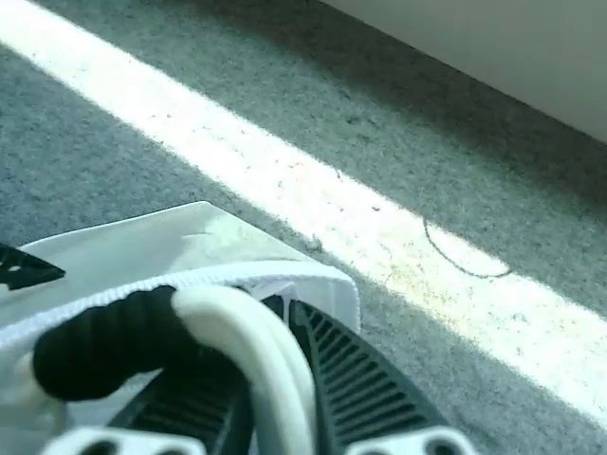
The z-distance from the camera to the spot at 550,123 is 43.5cm.
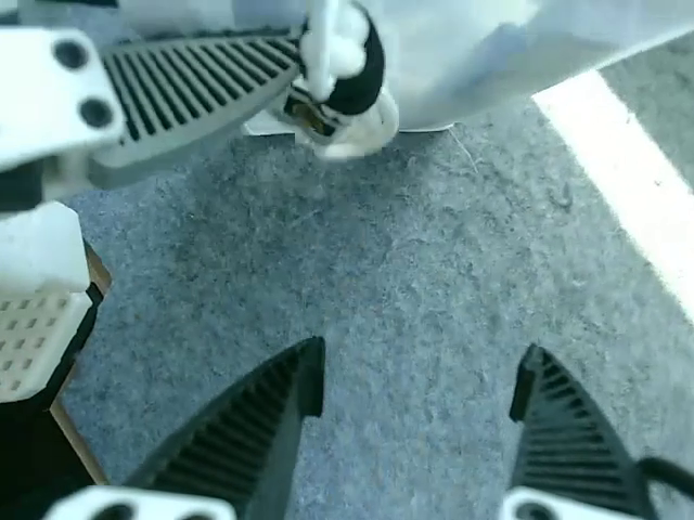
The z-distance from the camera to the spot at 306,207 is 27.2cm.
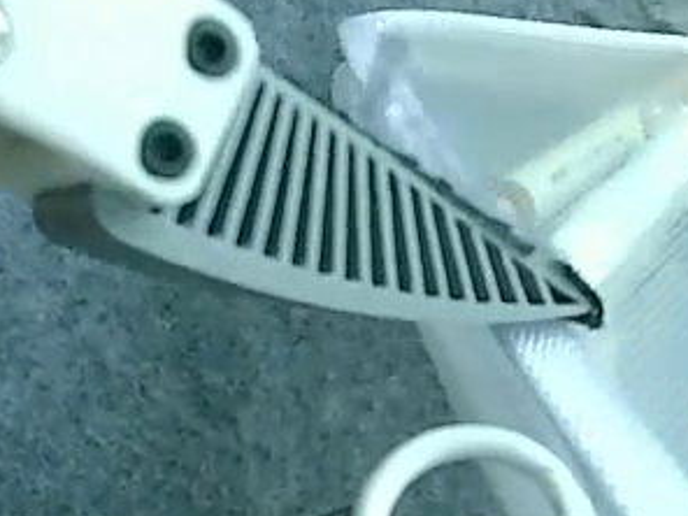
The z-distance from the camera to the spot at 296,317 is 28.4cm.
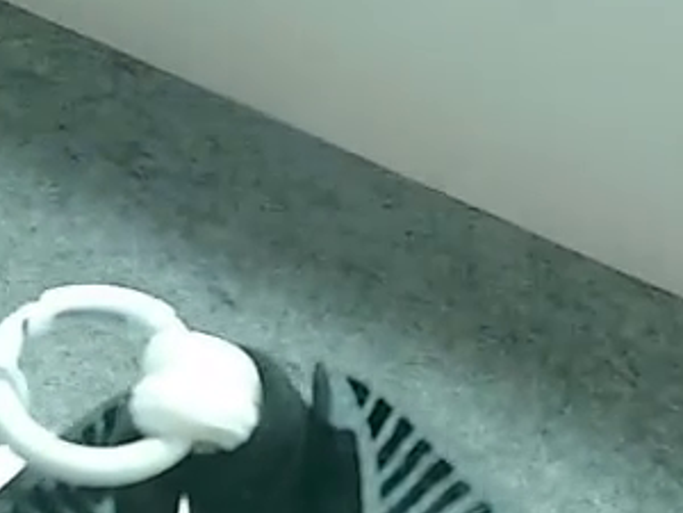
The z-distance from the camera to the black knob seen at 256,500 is 12.0cm.
